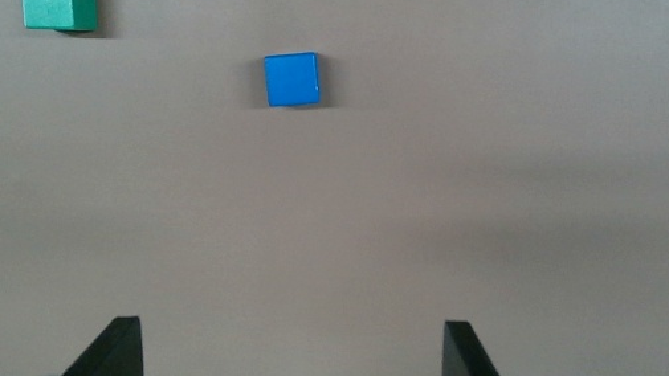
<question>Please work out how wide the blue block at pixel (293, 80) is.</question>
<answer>0.055m, roughly.</answer>
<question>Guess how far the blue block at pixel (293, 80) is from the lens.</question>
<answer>0.504m or so.</answer>
